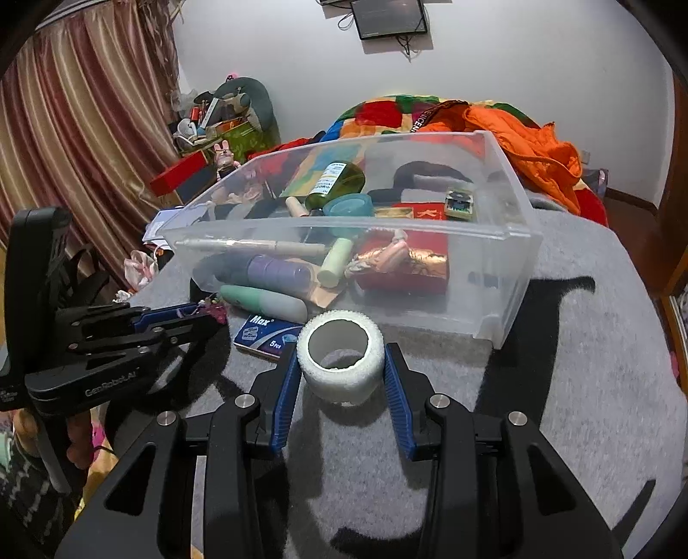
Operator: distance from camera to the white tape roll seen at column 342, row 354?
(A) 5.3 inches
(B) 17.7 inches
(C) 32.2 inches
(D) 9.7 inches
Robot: A
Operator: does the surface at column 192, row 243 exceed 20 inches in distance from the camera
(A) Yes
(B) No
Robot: B
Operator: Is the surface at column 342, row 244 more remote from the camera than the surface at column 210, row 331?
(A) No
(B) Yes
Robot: A
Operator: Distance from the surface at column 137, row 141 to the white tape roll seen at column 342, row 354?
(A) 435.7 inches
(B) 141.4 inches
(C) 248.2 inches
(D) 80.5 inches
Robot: D
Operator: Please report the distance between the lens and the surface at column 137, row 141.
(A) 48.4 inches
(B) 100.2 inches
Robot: A
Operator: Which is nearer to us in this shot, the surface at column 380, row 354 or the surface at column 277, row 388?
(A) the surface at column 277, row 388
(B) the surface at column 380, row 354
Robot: A
